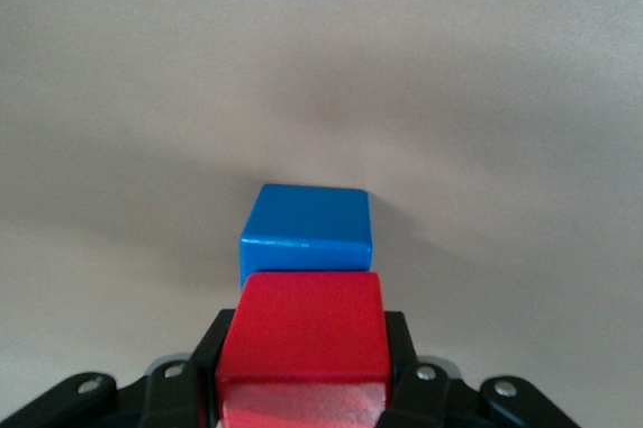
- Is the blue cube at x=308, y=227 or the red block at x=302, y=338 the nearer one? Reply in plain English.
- Of the red block at x=302, y=338 and the blue cube at x=308, y=227, the one nearer the lens is the red block.
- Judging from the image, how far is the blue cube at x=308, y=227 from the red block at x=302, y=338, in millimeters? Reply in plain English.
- The segment joining the blue cube at x=308, y=227 and the red block at x=302, y=338 has a length of 50mm.
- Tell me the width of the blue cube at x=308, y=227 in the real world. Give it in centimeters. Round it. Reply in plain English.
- The width across the blue cube at x=308, y=227 works out to 5cm.
